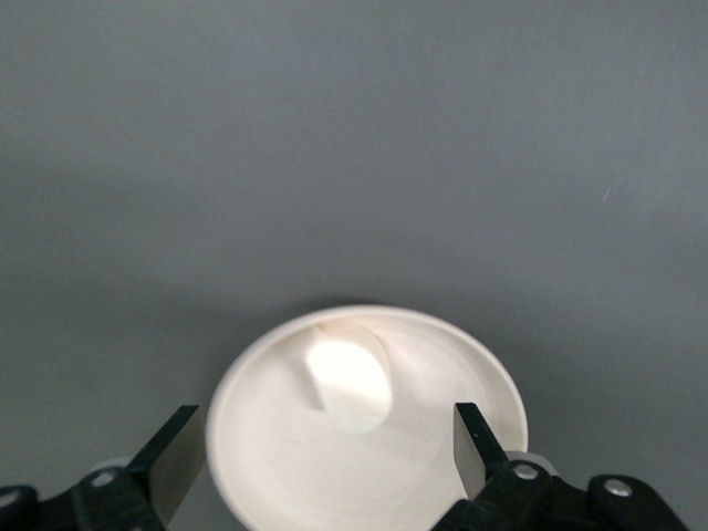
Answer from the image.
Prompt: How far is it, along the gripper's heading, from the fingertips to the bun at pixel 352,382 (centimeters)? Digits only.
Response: 11.7

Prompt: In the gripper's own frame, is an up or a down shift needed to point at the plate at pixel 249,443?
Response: down

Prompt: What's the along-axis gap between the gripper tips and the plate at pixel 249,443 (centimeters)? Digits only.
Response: 11.4

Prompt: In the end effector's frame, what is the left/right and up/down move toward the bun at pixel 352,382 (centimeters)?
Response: 0.7 right; 2.2 down

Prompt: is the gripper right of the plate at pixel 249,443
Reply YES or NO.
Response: YES

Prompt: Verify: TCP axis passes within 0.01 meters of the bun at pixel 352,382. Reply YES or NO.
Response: NO

